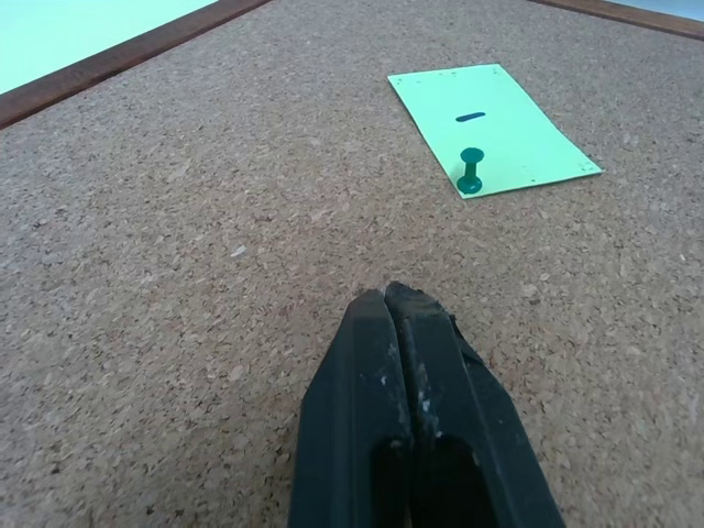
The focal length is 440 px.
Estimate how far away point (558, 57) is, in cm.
19.8
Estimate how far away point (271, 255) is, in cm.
11.8
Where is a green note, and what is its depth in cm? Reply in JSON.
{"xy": [473, 107], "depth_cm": 16.7}
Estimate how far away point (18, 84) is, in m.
0.170
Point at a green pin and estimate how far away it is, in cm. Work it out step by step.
Position in the image: (468, 184)
Edge pixels: (469, 193), (471, 148)
Size in pixels = √((471 − 469)² + (193 − 148)²) = 45 px
Actual size ≈ 1.4 cm
Distance from the camera = focal length × actual size / size in pixels = 440 × 1.4 / 45 = 13.7 cm
